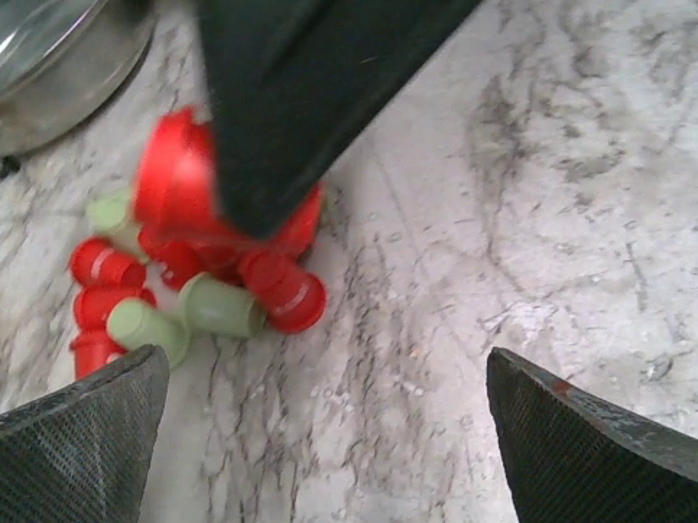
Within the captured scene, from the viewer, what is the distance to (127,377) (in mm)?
122

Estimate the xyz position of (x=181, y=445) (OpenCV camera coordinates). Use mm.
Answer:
(-92, 101, 302)

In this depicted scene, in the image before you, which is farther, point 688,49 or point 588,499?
point 688,49

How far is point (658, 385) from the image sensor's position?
23.7 centimetres

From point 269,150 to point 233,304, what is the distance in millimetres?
193

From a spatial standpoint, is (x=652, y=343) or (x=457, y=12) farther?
(x=652, y=343)

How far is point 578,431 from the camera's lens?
0.092m

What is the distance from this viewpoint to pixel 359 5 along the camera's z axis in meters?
0.118

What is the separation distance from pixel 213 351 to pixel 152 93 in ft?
0.916

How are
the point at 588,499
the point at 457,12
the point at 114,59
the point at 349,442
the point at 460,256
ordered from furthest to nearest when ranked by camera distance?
the point at 114,59
the point at 460,256
the point at 349,442
the point at 457,12
the point at 588,499

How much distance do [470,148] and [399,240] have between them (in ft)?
0.234

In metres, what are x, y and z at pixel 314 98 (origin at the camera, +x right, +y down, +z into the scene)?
(-0.008, -0.035, 0.123)

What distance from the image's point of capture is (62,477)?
9.2cm

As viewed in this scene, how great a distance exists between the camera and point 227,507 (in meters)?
0.274

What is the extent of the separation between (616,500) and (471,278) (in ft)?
0.710

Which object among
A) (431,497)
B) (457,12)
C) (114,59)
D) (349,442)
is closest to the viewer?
(457,12)

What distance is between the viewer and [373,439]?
26.7 cm

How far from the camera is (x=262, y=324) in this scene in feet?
1.049

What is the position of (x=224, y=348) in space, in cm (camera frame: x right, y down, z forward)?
(-7.3, 5.1, 32.6)

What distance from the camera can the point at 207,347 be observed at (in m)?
0.331

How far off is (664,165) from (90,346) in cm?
32.5

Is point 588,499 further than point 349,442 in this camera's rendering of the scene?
No

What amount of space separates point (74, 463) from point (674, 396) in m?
0.228
